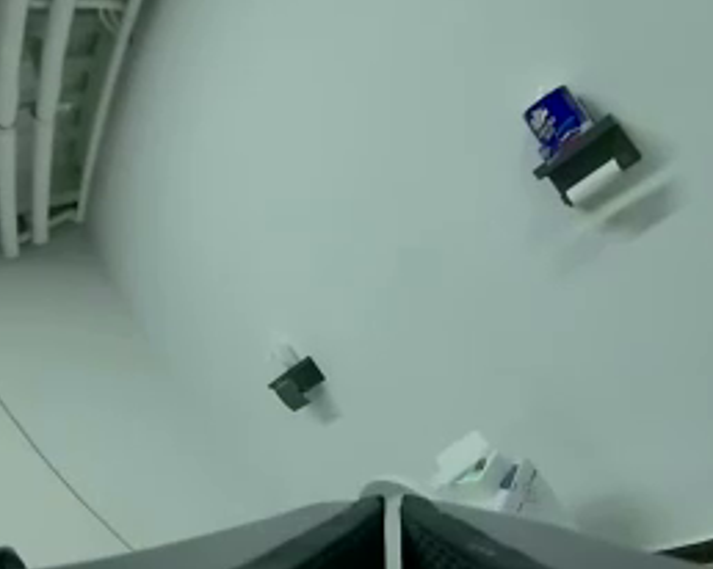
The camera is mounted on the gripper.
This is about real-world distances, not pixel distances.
Based on this photo, what's the distance between the point at [142, 139] and the point at [482, 401]?
167.0 cm or so.
From the camera, how far is the point at [222, 332]?
The depth is 172.7 cm.
Which object lies further away from the lens, the point at [280, 357] or the point at [639, 34]?
Farther: the point at [280, 357]
What distance is the point at [413, 12] from the camera at?
It's about 82.9 cm away.
Can you tell how far the point at [482, 401] is from the camera?
The depth is 105.5 cm.
Estimate how far from the lens the point at [142, 139] is.
165.7 cm.
